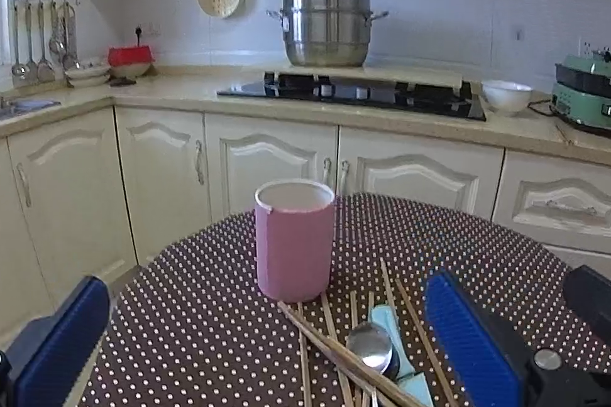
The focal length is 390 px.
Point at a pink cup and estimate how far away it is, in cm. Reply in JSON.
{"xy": [295, 238], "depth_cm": 36.6}
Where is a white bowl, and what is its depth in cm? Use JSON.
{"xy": [506, 95], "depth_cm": 86.3}
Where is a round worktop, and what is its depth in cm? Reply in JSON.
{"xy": [200, 377], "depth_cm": 29.3}
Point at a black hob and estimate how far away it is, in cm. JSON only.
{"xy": [354, 97], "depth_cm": 102.3}
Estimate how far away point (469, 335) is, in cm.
8.4
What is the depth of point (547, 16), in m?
1.013
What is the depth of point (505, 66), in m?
1.150
